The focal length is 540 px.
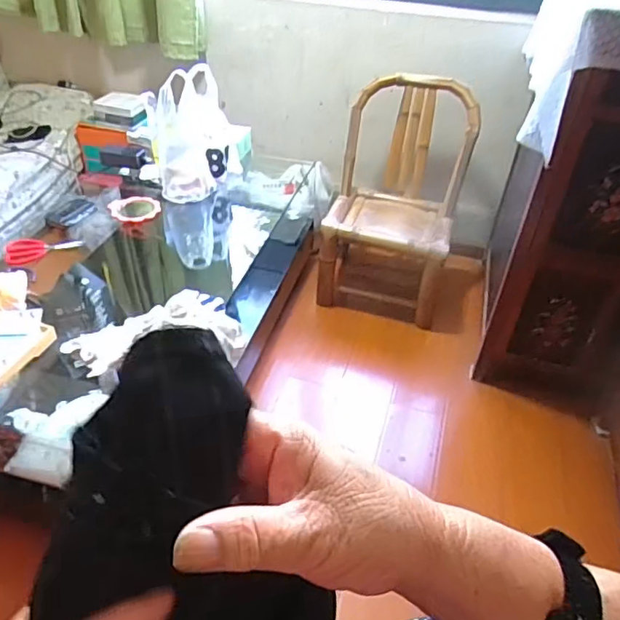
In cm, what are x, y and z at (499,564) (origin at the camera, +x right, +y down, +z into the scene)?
(8.3, 11.2, 23.9)

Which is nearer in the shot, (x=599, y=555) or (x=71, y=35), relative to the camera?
(x=599, y=555)

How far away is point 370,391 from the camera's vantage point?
5.386 ft

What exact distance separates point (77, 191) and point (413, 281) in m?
1.434

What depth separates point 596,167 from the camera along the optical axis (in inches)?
47.94

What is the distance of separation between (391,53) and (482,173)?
1.750ft

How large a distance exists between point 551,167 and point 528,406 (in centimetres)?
68.6

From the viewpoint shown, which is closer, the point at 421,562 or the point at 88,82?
the point at 421,562

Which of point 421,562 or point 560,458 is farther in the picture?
point 560,458

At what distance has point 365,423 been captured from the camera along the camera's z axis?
153.2 centimetres

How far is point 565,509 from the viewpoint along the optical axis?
133.9cm

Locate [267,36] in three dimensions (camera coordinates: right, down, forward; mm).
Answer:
(-157, -1010, 2012)

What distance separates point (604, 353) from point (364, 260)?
2.961 feet

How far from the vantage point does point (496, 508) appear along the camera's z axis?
145.4 cm

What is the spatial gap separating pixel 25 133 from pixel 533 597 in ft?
7.980

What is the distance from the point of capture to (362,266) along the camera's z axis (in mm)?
2067

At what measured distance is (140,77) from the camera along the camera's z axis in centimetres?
238.1

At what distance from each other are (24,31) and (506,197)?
2144 millimetres

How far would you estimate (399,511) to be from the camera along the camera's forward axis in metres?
0.230

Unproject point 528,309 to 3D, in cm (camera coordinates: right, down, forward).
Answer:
(59.9, -0.1, 149.2)

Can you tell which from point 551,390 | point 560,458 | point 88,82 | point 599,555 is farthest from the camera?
point 88,82

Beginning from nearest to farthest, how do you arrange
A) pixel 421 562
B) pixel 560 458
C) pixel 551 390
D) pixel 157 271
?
pixel 421 562, pixel 560 458, pixel 551 390, pixel 157 271

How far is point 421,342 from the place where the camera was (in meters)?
1.816
